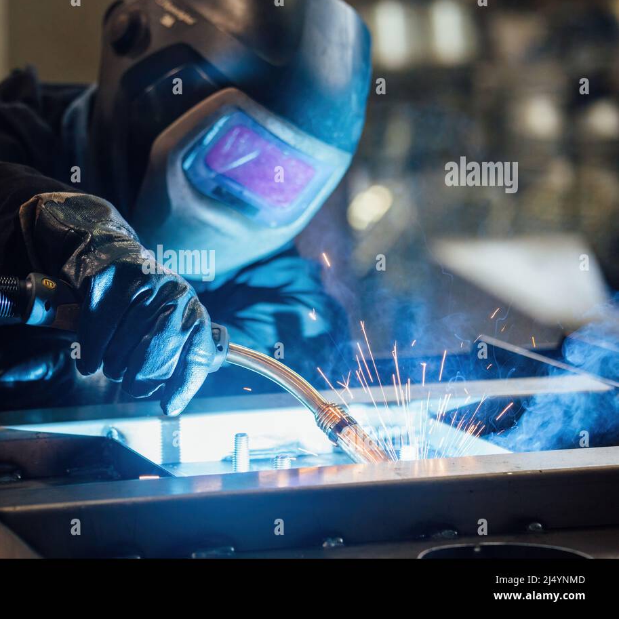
Query: Is the welding torch further back in the scene than point x=95, y=177?
Result: No
Query: Range to the welder's glove seen at x=120, y=298 in meters? Answer in a sentence.
Result: It's 1.4 m away.
Query: How far away from the viewer does point x=0, y=285 sit in meters? Tell me briefly.
Result: Approximately 1.4 m.
Query: Which is farther away in this picture, point x=116, y=428 or point x=217, y=130? Tell me briefly.
Result: Probably point x=217, y=130.
